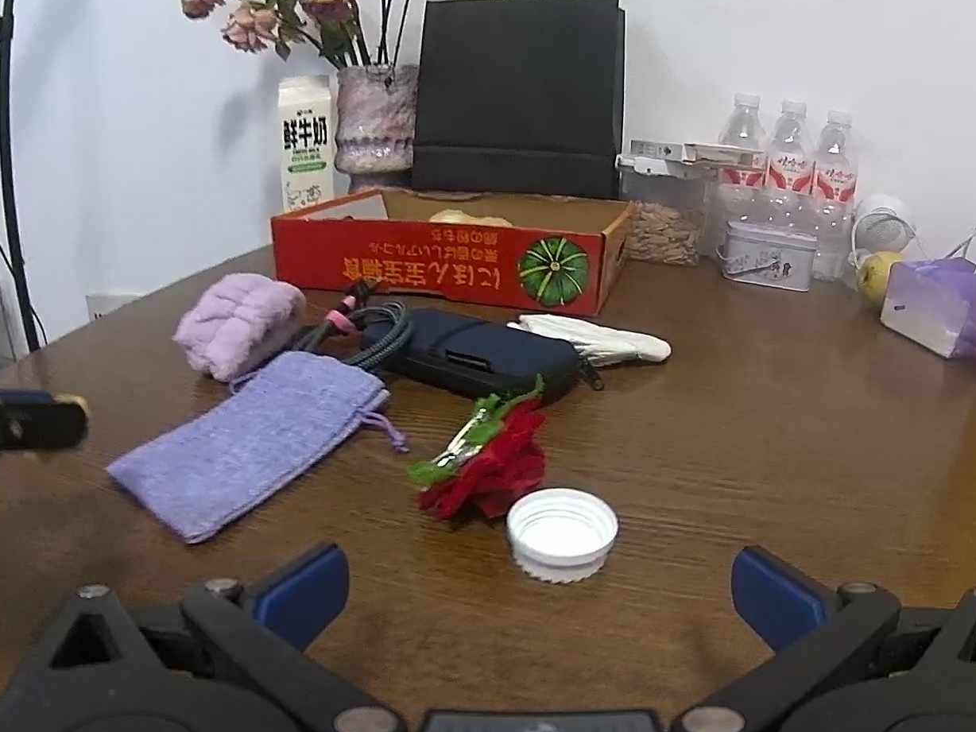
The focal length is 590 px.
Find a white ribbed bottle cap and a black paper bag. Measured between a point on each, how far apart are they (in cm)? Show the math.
White ribbed bottle cap: at (560, 531), depth ~ 21.6 cm
Black paper bag: at (520, 90), depth ~ 62.6 cm
Gap in the image plane ~ 42.4 cm
Depth gap = 62.6 - 21.6 = 41.0 cm
Total distance = sqrt(gap in the image plane**2 + depth gap**2) = sqrt(42.4**2 + 41.0**2) = 59.0 cm
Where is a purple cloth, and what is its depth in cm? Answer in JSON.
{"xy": [198, 477], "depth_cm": 24.8}
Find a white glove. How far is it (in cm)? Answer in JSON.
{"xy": [600, 344], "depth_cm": 37.8}
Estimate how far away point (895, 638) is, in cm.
7.5
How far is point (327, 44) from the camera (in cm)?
63.3
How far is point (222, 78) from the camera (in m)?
0.80
